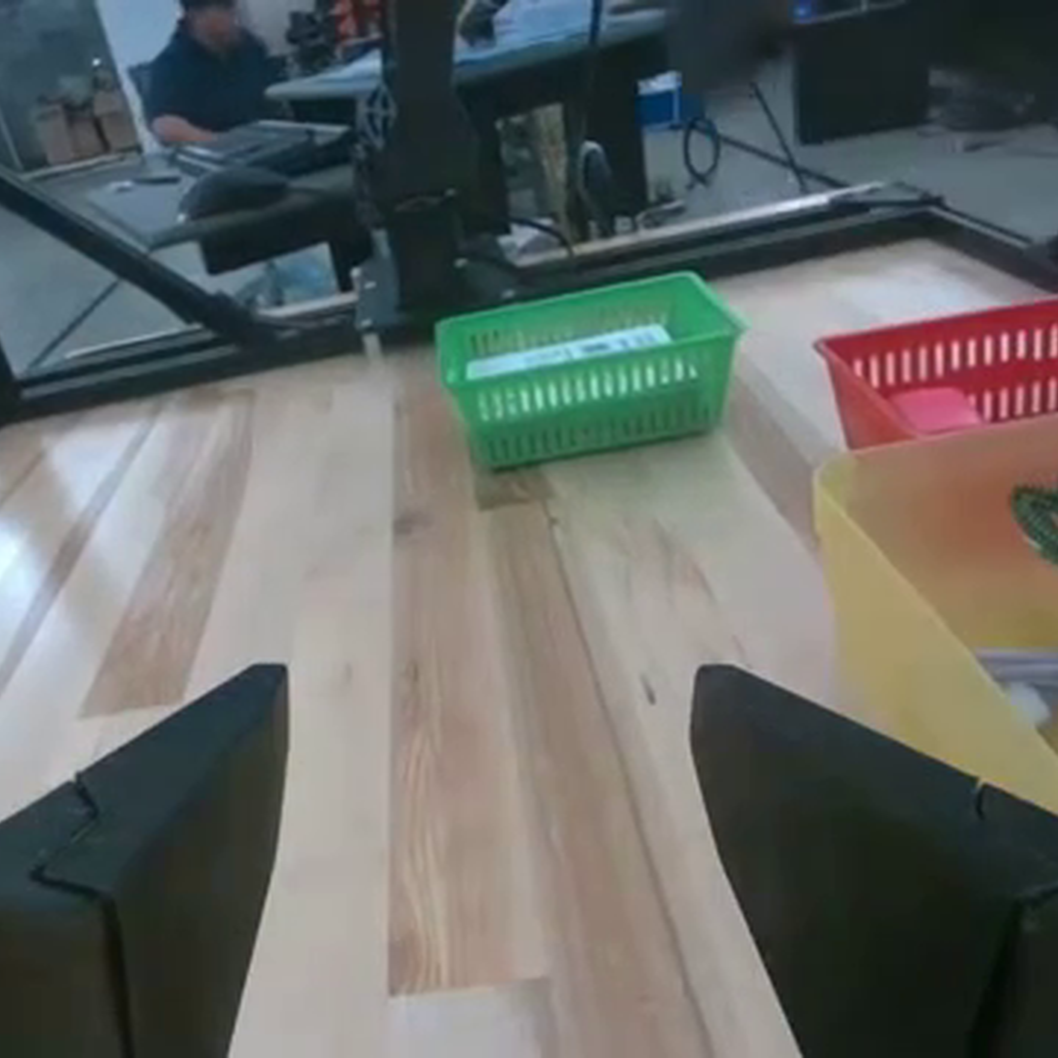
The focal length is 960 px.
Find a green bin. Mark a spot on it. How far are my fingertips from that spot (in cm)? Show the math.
Where the fingertips would meet: at (495, 698), depth ≈ 10.9 cm
Green bin: at (592, 371), depth ≈ 47.4 cm
Forward = object depth − fingertip depth = 47.4 − 10.9 = 36.5 cm
Right of the fingertips ≈ 8.3 cm
Down from the fingertips ≈ -10.0 cm
Straight-line distance = √(forward² + right² + down²) = √(36.5² + 8.3² + (-10.0)²) = 38.7 cm
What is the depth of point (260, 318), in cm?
75.4
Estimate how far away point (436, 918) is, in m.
0.28
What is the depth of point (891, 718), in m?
0.30
